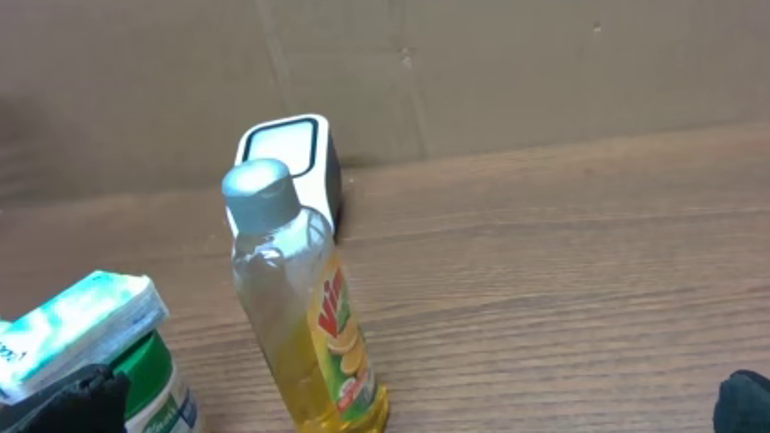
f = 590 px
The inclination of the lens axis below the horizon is 27°.
